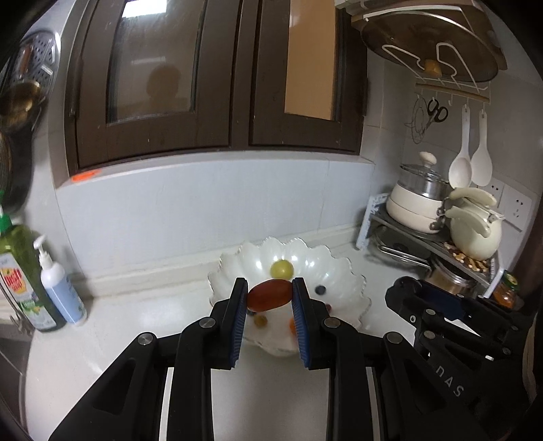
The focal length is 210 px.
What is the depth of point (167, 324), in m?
0.320
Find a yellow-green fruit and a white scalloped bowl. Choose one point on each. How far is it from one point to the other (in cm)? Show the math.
Yellow-green fruit: at (281, 268), depth ≈ 41.8 cm
White scalloped bowl: at (315, 264), depth ≈ 44.9 cm
Offset across the image ≈ 7.7 cm
Depth offset = 44.9 - 41.8 = 3.1 cm
Straight-line distance = √(offset across the image² + depth offset²) = √(7.7² + 3.1²) = 8.3 cm
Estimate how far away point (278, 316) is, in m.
0.356
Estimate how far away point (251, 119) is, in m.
0.407
